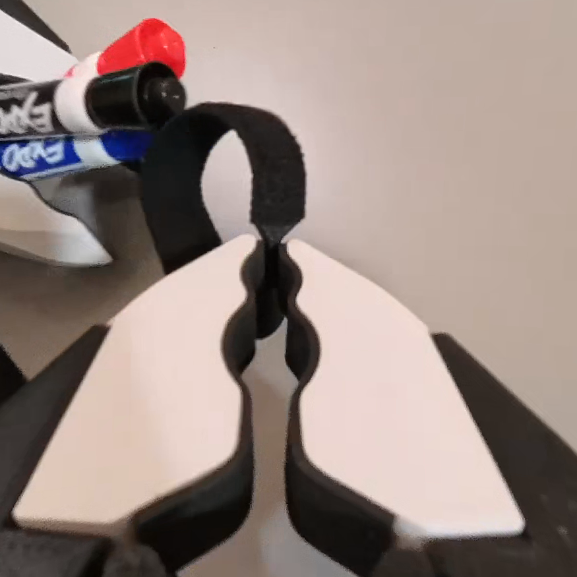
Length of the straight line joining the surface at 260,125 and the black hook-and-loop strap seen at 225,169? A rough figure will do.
Around 9 centimetres.
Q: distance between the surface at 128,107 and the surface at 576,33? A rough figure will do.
Around 16 centimetres.
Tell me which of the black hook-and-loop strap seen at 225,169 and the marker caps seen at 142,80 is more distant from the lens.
The black hook-and-loop strap.
